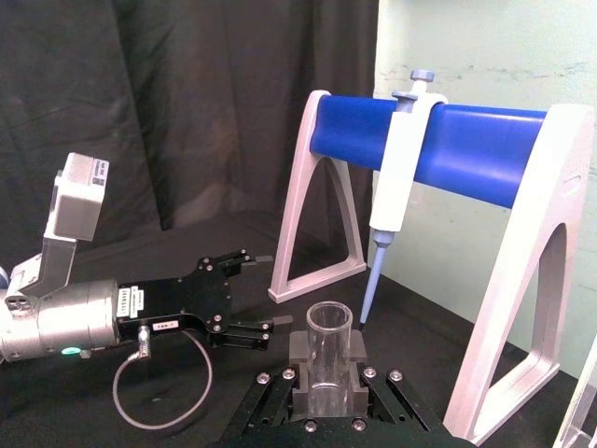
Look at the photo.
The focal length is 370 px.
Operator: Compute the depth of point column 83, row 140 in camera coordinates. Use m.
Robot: Around 0.613 meters.
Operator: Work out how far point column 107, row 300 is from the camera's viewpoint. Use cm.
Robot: About 30.0 centimeters.
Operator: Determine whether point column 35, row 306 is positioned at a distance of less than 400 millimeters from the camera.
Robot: yes
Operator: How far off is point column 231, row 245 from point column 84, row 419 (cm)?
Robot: Straight line: 38.6 centimeters.
